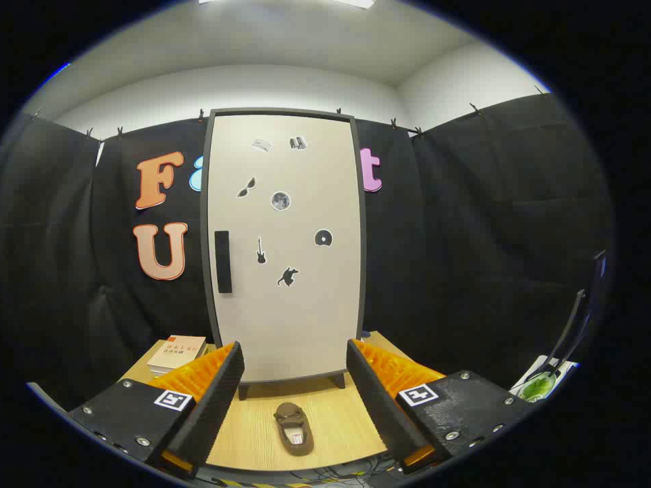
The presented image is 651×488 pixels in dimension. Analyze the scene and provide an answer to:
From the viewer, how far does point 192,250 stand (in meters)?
0.868

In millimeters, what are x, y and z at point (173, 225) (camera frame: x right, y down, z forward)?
(-686, -107, 840)

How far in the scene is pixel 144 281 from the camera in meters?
0.803

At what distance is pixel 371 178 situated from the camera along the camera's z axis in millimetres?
1122

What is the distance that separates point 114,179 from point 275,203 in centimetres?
107.7

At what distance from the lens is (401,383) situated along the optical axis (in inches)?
3.36

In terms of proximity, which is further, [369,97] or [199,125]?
[369,97]

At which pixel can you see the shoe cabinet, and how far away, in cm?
[285,298], 41.9 cm

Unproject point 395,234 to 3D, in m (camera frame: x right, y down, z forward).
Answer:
(0.377, -0.062, 1.162)

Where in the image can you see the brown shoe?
(294, 428)

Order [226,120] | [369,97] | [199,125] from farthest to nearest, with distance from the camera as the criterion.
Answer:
1. [369,97]
2. [199,125]
3. [226,120]

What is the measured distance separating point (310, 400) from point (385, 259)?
0.853 m

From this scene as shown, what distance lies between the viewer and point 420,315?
116.7 cm

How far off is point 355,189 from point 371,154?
815 millimetres

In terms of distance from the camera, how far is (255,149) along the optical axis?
1.277 feet

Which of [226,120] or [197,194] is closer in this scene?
[226,120]

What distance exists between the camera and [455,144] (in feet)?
3.038

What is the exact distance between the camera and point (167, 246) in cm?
83.6

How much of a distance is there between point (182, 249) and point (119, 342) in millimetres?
720
